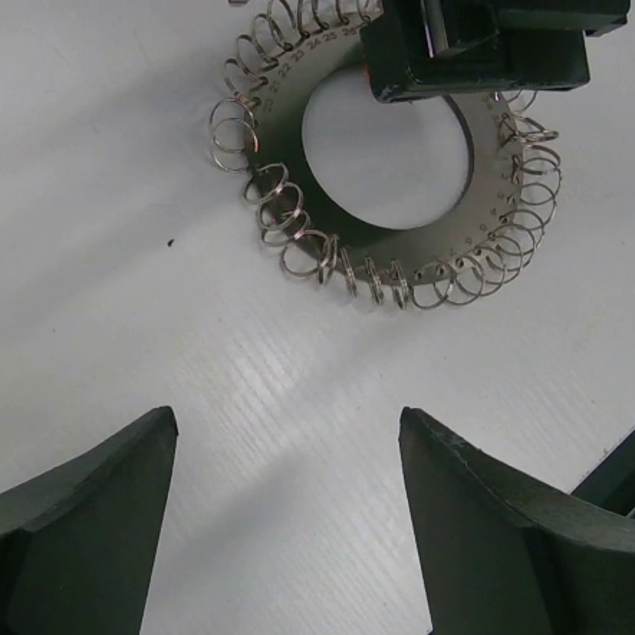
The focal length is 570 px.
The distance separating the grey disc from the fingertips is 20.2 cm.
